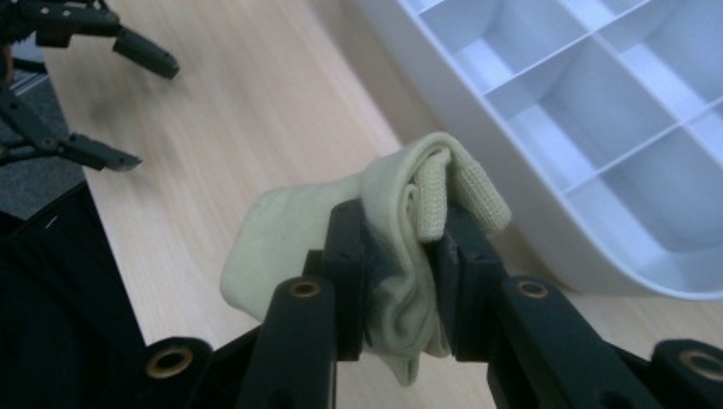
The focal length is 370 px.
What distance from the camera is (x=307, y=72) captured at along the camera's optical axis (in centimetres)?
26.9

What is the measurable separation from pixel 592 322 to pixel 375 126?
174 millimetres

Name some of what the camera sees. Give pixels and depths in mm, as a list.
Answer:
- pale yellow sock [401, 212]: 87 mm

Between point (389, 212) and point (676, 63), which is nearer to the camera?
point (389, 212)

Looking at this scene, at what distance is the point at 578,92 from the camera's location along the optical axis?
0.724ft

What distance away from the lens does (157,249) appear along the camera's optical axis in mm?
250

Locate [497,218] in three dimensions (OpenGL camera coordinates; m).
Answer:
(0.036, -0.004, -0.098)

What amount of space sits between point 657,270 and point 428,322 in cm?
18.6

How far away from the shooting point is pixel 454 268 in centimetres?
7.4

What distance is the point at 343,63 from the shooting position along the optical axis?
0.267 meters

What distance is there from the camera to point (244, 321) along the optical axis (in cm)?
23.0

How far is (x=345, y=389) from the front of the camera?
8.36 inches

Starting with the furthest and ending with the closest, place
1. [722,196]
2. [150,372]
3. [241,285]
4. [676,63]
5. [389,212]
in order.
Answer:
[676,63], [722,196], [241,285], [389,212], [150,372]

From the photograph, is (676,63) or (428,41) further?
(676,63)

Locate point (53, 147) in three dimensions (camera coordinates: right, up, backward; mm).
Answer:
(-176, 33, -211)

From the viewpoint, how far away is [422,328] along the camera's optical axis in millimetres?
88

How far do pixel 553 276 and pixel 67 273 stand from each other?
40.9 cm

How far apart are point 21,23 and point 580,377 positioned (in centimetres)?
30.3
